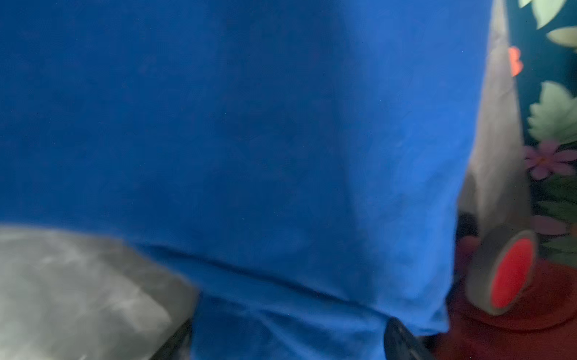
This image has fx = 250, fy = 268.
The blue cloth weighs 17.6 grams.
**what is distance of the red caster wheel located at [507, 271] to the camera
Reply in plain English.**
The range from the camera to the red caster wheel located at [507, 271] is 0.145 meters.

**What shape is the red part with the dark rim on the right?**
Round, like a disc.

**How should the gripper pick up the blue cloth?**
Pinch a loose edge and lift gently.

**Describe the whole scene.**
A large piece of plain blue fabric fills most of the view, lying over a grey surface. On the right is a red object with a round, dark-rimmed part, and above it is a dark green surface with a pattern of leaves and flowers. Dark gripper tips can be seen at the bottom edge.

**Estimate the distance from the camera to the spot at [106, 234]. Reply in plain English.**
Relative to the camera, the spot at [106, 234] sits at a depth of 0.069 meters.

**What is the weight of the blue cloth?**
17.6 grams

